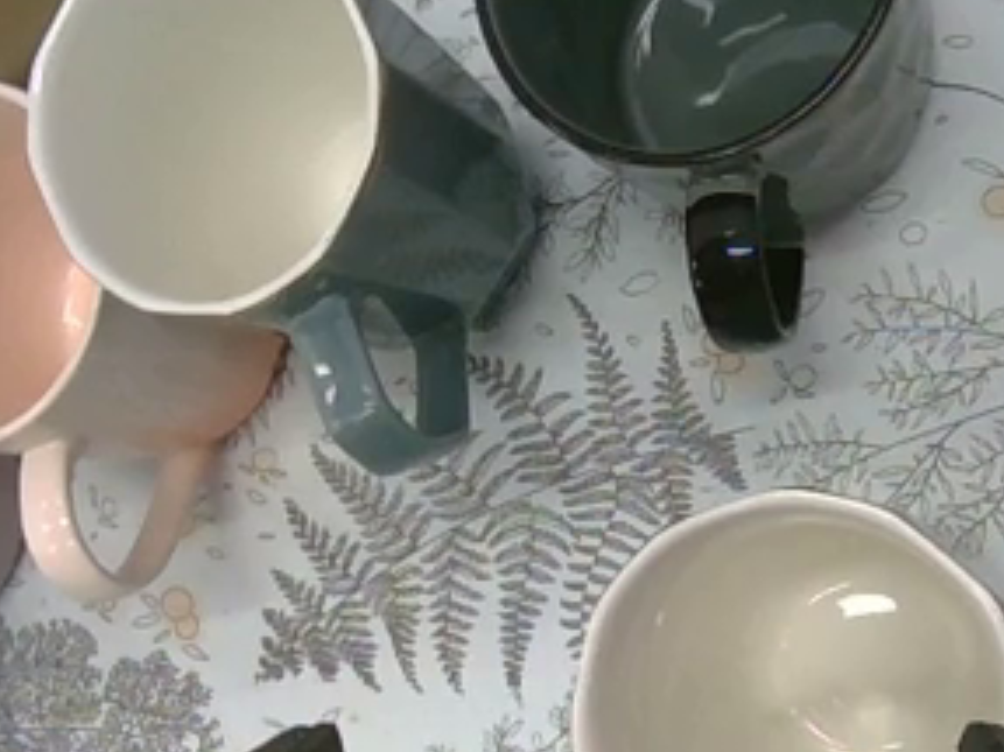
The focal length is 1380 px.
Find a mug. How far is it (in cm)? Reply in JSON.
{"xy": [257, 145], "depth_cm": 29.6}
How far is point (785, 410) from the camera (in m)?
0.36
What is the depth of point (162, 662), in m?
0.41
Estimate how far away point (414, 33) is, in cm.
29.3
